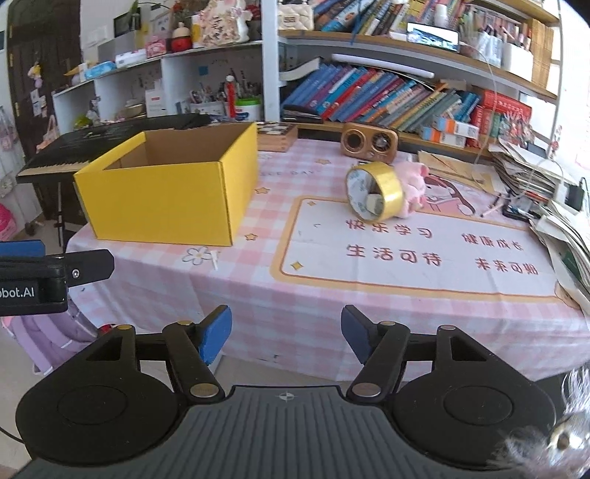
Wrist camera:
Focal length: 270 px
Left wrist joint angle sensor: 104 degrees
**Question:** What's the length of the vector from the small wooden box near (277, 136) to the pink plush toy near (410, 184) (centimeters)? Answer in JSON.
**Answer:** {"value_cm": 36.3}

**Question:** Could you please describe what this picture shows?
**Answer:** The picture shows two black robotic grippers with blue tips in front of a table covered with a pink checked cloth, which holds a yellow box, a roll of tape, a pink toy and a printed mat, with shelves of books behind it.

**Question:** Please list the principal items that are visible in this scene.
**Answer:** Yellow box, roll of tape, pink toy, brown retro radio, printed mat, books, keyboard, stacked papers and robotic grippers.

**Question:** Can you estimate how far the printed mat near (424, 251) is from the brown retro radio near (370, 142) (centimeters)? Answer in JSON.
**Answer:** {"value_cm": 34.1}

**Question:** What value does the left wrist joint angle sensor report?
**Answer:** The left wrist joint angle sensor reports 104 degrees.

